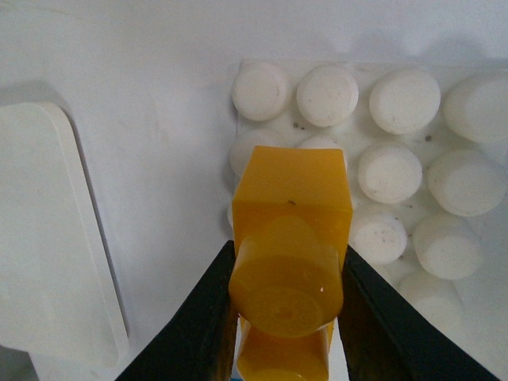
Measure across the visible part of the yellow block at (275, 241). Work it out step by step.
Real size ~ 3.0 cm
Opposite edges: (235, 240), (346, 244)
Size in pixels = sqrt((346 - 235)**2 + (244 - 240)**2) = 111 px
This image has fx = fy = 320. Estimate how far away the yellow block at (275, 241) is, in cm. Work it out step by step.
Depth = focal length * real size / size in pixels = 320 * 3.0 / 111 = 8.6 cm
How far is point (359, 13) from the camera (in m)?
0.15
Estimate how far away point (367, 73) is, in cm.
14.8
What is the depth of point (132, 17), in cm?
18.1
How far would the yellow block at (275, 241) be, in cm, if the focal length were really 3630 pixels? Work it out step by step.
Depth = focal length * real size / size in pixels = 3630 * 3.0 / 111 = 98.1 cm
